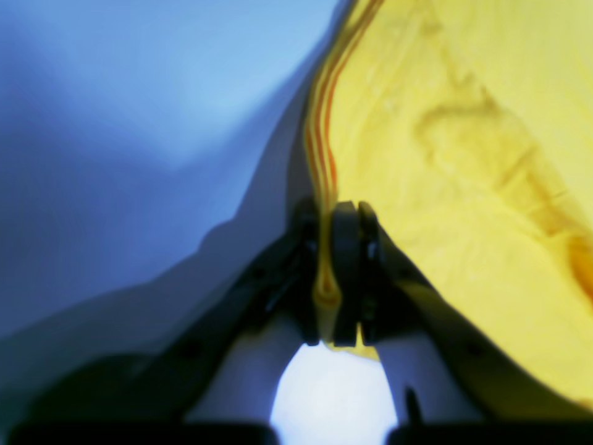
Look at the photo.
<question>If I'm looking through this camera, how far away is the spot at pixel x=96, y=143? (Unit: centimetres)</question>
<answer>about 9.9 cm</answer>
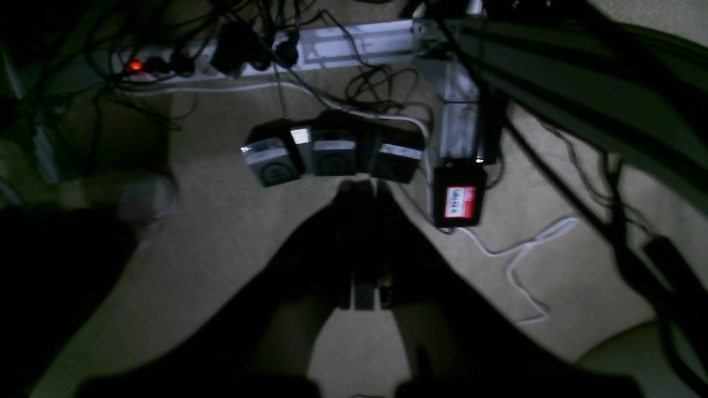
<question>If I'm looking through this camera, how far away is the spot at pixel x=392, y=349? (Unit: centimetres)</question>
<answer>about 98.1 cm</answer>
